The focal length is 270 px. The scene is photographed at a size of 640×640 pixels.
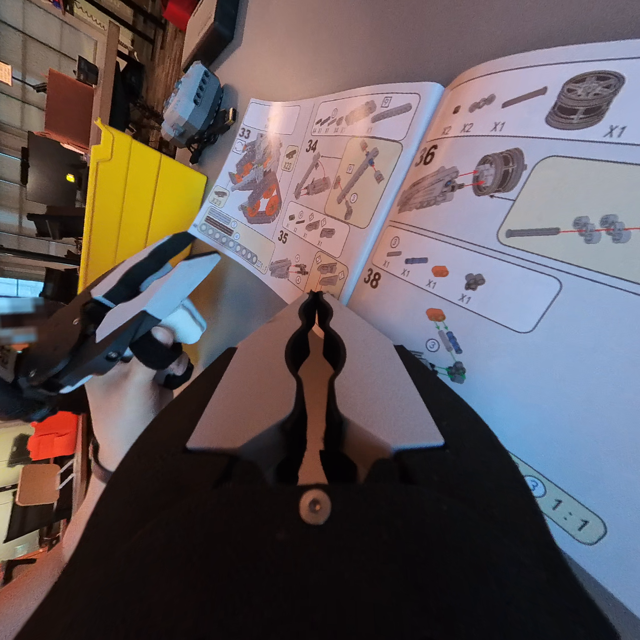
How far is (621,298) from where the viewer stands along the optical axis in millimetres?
71

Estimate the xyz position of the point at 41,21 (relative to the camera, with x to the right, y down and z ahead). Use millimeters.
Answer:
(-4462, -4783, 4302)

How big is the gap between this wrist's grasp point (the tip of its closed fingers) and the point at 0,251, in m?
2.725

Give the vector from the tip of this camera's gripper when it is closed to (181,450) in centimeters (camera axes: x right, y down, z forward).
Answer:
(-3.1, 4.4, -8.9)

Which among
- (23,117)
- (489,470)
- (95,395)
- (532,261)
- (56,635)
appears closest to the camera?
(56,635)

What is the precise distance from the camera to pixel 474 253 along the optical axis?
0.095m

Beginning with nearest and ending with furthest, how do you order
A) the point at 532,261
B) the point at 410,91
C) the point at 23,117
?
the point at 532,261 → the point at 410,91 → the point at 23,117

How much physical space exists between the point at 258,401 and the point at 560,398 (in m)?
0.088

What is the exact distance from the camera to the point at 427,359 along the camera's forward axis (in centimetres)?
10.6

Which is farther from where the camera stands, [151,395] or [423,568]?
[151,395]

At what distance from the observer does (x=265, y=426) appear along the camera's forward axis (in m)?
0.068

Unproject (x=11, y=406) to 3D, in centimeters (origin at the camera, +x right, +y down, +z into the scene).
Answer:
(-21.4, 6.0, 18.6)

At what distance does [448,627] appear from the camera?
38 mm

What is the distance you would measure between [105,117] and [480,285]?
1545mm

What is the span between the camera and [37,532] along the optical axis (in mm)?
2768

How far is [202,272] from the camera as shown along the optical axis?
201 mm

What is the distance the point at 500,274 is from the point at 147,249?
253 millimetres

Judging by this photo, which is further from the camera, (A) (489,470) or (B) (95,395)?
(B) (95,395)

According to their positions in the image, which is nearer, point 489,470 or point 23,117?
point 489,470

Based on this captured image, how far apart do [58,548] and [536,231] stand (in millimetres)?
475

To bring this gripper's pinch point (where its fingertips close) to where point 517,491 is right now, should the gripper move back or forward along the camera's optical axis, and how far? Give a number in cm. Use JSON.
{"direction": "back", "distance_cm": 9.7}

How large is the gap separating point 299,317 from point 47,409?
232 mm

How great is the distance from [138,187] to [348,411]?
0.331m

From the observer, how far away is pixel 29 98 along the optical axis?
4.523m

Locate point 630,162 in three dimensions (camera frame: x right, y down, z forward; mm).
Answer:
(81, -41, 70)

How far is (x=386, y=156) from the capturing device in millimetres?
128

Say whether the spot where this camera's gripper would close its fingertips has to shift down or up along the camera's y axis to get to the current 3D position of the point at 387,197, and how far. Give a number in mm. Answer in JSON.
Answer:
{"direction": "up", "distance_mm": 44}
